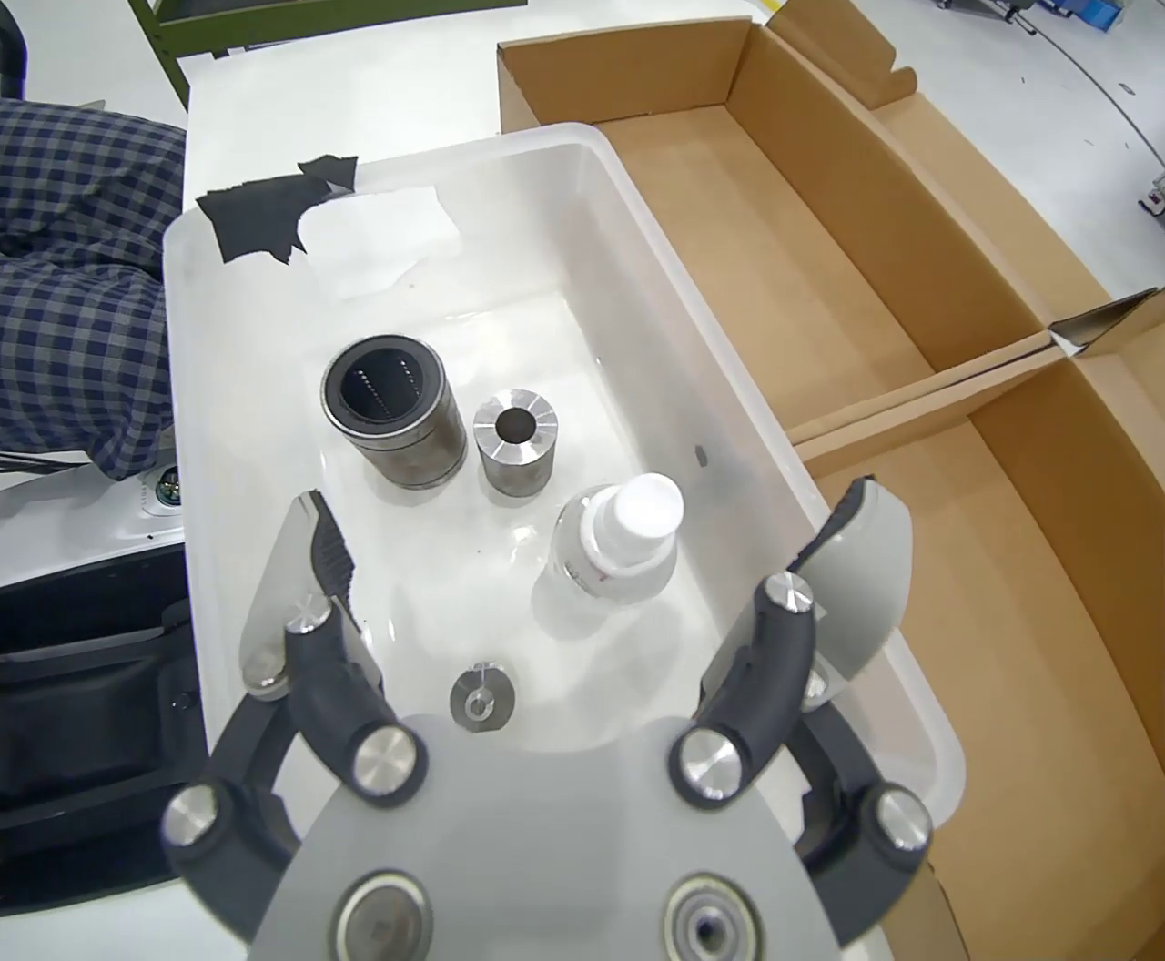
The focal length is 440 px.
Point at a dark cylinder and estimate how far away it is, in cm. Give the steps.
Pixel: (386, 391)
Edges: (346, 349), (459, 465)
Size in pixels = sqrt((459 - 346)^2 + (465 - 349)^2) = 162 px
Physical size: about 7.6 cm
Distance from the camera = focal length * physical size / size in pixels = 440 * 7.6 / 162 = 20.6 cm
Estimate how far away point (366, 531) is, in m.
0.224
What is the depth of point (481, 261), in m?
0.244
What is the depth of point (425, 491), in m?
0.235
